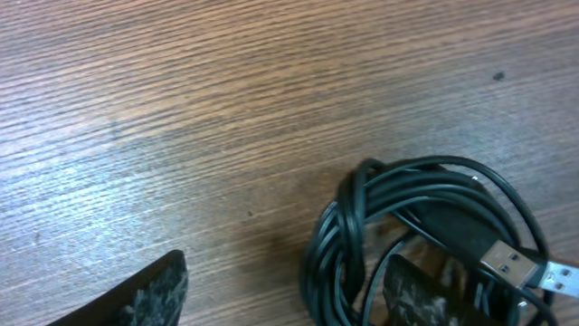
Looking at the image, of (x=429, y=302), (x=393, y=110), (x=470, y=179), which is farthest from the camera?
(x=393, y=110)

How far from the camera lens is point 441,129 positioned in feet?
0.454

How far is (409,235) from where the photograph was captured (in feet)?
0.431

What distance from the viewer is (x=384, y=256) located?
13.1cm

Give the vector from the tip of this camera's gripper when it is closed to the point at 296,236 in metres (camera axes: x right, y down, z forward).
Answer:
(0.004, -0.001, 0.035)

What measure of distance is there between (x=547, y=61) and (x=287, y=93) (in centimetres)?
13.2

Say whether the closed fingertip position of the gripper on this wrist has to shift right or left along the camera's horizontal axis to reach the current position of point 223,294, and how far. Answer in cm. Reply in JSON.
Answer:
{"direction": "left", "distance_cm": 2.8}

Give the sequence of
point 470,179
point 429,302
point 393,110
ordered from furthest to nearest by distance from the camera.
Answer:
point 393,110
point 470,179
point 429,302

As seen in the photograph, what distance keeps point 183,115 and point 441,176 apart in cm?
11.1

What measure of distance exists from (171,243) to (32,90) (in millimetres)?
92

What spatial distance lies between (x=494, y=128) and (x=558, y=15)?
0.226 ft

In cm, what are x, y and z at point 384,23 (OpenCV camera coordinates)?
(4.5, -6.8, 14.1)

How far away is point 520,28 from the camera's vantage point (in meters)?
0.145

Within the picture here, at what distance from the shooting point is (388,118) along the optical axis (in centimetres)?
13.7

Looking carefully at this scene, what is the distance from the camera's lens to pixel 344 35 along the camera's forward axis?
0.139 meters

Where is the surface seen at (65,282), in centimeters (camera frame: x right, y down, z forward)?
(-9.5, 5.0, 12.3)

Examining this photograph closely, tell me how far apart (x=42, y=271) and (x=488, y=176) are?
19.9 cm

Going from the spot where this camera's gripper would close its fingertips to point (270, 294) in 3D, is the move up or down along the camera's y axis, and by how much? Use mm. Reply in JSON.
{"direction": "down", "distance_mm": 23}

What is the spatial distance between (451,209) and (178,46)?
5.39 inches

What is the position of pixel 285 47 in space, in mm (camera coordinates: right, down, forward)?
(-2, -54, 137)

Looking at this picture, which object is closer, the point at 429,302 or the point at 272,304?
the point at 429,302

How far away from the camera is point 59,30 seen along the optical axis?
0.431ft

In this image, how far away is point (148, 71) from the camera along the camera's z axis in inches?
5.21

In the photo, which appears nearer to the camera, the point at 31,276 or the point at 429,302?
the point at 429,302

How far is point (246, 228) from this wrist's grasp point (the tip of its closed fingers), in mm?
39

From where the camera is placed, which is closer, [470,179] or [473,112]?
[470,179]

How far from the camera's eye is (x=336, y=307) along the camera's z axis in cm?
11.4
